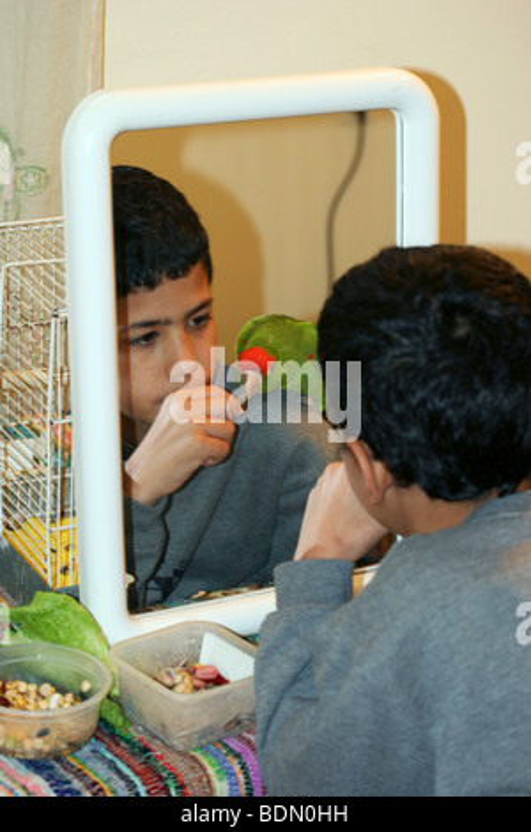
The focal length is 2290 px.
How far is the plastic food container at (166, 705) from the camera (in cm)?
218.6
